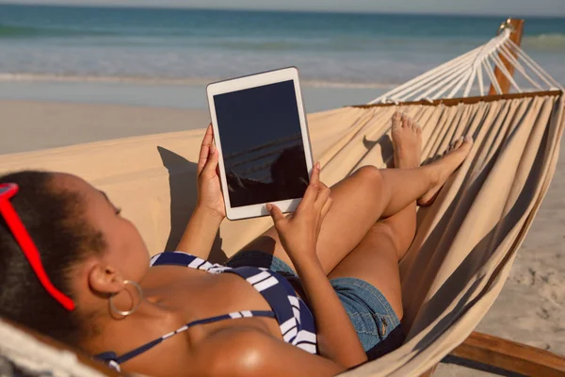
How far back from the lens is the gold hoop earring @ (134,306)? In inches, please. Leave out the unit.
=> 53.7
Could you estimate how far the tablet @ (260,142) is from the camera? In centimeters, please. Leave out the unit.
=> 172.8
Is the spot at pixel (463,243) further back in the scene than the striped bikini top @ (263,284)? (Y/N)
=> Y
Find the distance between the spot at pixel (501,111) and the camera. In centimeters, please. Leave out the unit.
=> 241.5
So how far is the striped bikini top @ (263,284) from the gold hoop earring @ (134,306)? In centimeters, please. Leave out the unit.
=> 24.0
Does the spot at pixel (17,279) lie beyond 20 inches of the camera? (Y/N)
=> Y
